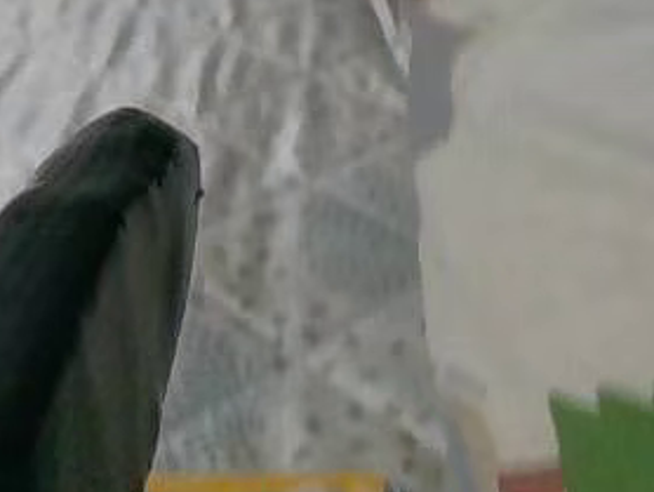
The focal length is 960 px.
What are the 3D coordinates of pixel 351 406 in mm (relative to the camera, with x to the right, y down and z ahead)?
(10, 63, 394)

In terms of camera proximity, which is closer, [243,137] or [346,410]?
[346,410]

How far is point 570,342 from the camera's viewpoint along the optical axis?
24.4 centimetres

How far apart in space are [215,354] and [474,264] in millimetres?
160

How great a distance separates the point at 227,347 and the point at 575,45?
0.640ft

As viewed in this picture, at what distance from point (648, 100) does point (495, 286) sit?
0.07m

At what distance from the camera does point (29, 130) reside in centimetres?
59.0

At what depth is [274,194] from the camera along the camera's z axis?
523mm

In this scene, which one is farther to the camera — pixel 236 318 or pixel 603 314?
pixel 236 318

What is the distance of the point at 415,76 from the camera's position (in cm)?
46.5

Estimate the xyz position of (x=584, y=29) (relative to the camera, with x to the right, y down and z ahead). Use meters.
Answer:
(0.091, -0.076, 0.329)

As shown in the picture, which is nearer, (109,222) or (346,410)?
(109,222)

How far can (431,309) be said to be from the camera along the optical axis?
12.19 inches

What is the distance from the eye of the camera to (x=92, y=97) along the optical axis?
2.055 ft

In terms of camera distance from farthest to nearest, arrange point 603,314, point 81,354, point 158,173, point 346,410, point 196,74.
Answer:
point 196,74
point 346,410
point 603,314
point 158,173
point 81,354

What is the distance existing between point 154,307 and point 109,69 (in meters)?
0.60

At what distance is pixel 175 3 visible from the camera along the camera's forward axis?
766mm

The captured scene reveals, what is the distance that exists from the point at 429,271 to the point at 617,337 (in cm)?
9.6

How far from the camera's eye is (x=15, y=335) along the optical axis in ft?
0.21

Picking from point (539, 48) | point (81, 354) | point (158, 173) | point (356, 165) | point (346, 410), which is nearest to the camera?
point (81, 354)

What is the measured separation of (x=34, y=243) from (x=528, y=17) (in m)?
0.32

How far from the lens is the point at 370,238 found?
19.22 inches

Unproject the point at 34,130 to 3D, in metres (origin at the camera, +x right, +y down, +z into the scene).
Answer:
(-0.177, -0.071, 0.590)
